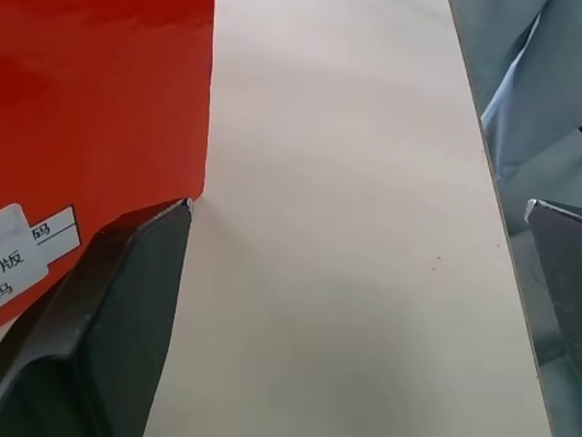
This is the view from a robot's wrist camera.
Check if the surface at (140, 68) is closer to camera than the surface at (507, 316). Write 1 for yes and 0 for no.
1
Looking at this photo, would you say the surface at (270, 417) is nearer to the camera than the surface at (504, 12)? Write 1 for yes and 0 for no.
1
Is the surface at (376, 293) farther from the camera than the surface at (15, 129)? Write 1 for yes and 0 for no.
1
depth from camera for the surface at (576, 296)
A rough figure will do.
around 8 centimeters
